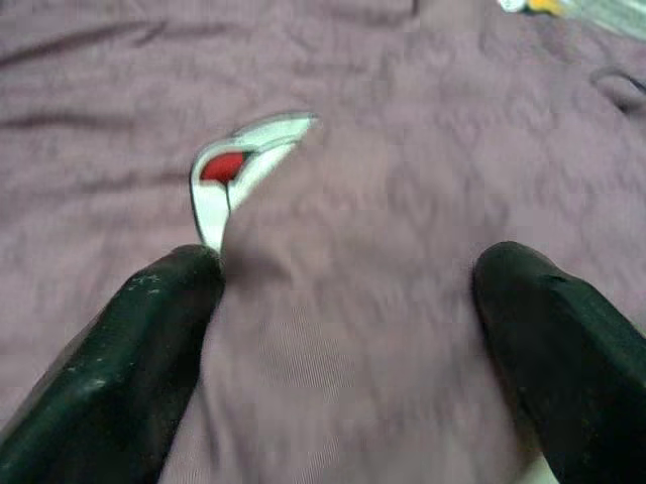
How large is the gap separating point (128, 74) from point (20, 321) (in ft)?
0.446

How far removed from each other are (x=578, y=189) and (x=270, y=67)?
0.460 feet

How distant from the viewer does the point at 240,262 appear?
0.324ft

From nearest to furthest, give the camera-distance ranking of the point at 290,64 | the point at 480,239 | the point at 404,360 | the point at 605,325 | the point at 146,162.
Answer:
1. the point at 605,325
2. the point at 404,360
3. the point at 480,239
4. the point at 146,162
5. the point at 290,64

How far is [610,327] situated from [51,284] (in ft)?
0.374

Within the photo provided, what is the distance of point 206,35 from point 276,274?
0.175 m

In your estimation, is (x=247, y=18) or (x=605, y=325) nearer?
(x=605, y=325)

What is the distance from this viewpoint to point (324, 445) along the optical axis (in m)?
0.074

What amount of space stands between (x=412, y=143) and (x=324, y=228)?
1.83 inches

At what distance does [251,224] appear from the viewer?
0.342 ft

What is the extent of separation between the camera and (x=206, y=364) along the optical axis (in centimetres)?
8.3

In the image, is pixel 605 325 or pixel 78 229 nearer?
pixel 605 325

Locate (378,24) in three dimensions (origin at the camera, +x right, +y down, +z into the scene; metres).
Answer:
(0.030, -0.126, 0.236)

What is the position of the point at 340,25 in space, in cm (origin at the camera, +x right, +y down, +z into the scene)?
(0.8, -12.4, 23.3)

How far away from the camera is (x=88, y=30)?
0.219 meters

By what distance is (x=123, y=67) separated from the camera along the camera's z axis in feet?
0.627

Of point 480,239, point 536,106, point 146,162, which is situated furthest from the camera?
point 536,106

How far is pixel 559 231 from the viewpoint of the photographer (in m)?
0.116

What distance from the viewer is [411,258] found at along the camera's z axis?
101mm

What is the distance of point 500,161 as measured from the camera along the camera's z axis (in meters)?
0.130

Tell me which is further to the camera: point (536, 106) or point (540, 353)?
point (536, 106)

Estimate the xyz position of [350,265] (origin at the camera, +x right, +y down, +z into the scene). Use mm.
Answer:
(6, 6, 98)

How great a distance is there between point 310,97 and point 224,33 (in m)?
0.087
